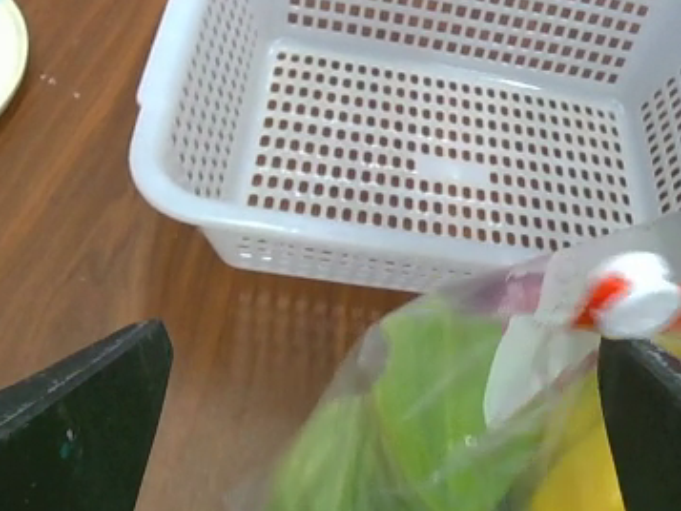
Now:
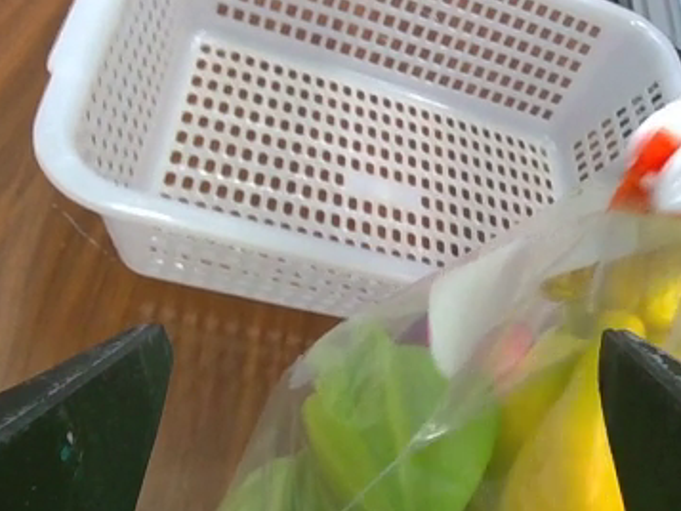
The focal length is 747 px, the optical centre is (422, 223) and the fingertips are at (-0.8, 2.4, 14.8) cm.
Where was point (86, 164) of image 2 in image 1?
[176, 182]
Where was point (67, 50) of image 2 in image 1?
[152, 85]
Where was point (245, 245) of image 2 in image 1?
[323, 240]
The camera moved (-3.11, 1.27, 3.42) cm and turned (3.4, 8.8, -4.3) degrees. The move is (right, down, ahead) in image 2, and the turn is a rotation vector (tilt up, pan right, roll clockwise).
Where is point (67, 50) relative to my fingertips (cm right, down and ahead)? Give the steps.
In image 1: (152, 85)
Lens distortion: small
With the camera's turn undone = (152, 85) rotated by (-3.4, -8.8, 4.3) degrees = (28, 97)
Shift in y = 97 - 50 = 47 px
Pixels from centre = 97 - 223 = -126 px
Depth = (focal length * move down - pixels from centre * move ahead) / shift = (747 * 1.27 - (-126) * 3.42) / 47 = (948.69 - (-430.92)) / 47 = 1379.61 / 47 = 29.4 cm
Right of the camera ~ -14.1 cm
Down from the camera ~ -6.9 cm
Offset = (right, down, depth) - fingertips = (-14.1, -6.9, 29.4) - (-0.8, 2.4, 14.8) = (-13.3, -9.3, 14.6) cm
Between the fingers? no
